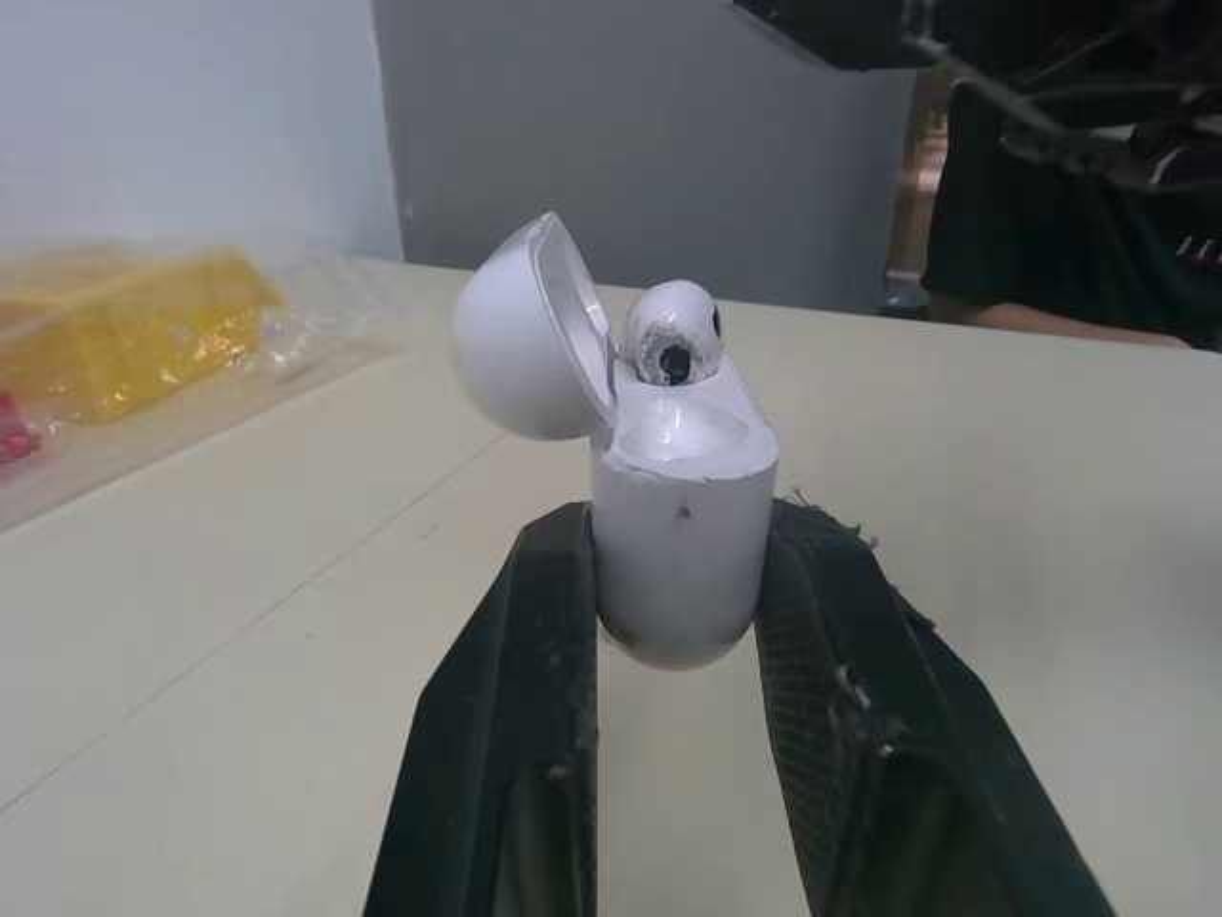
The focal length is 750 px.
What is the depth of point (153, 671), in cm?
25.4
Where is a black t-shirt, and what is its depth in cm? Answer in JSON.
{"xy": [1041, 237], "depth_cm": 82.2}
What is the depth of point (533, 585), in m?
0.076
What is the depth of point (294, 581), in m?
0.298
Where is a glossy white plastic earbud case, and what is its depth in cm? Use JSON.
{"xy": [669, 415], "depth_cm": 7.8}
